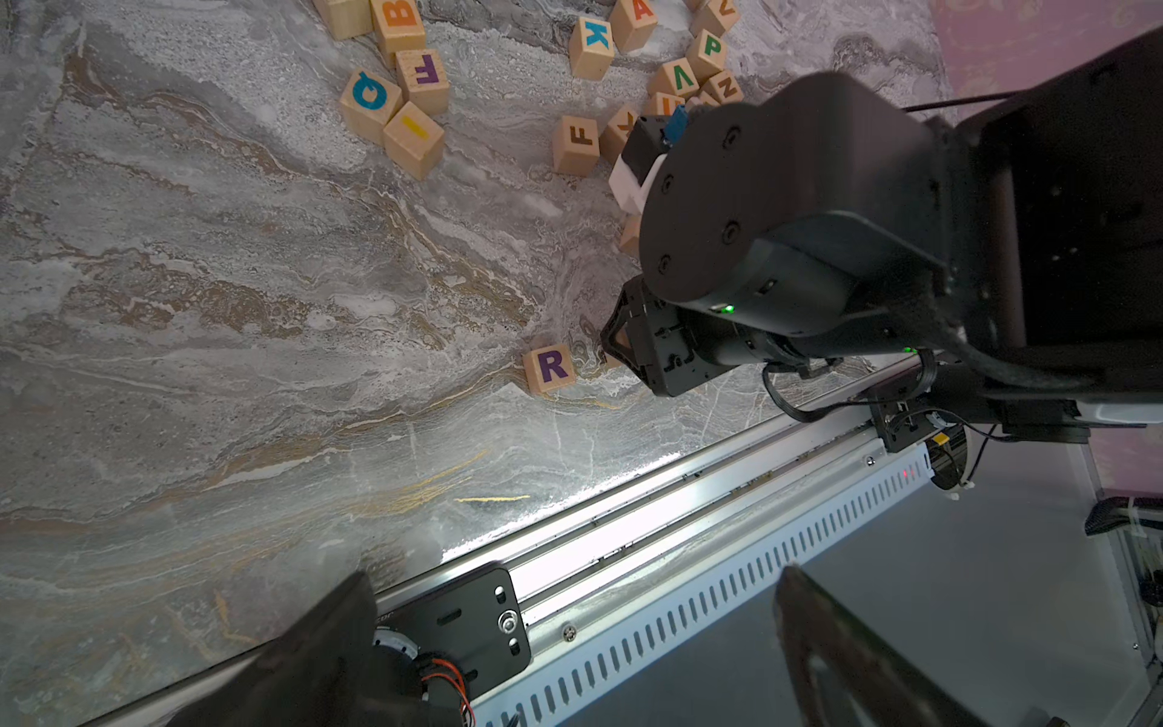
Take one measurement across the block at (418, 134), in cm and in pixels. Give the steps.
Actual span ~ 3.8 cm
Edge pixels: (395, 162), (432, 119)
Apparent span = sqrt((432 - 395)**2 + (162 - 119)**2) = 57 px
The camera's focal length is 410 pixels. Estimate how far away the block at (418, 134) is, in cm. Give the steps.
Distance = focal length * actual span / apparent span = 410 * 3.8 / 57 = 27.3 cm
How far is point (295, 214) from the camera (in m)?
0.277
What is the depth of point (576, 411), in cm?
33.1
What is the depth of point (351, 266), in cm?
28.4
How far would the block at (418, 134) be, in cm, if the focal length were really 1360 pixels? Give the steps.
Distance = focal length * actual span / apparent span = 1360 * 3.8 / 57 = 90.7 cm
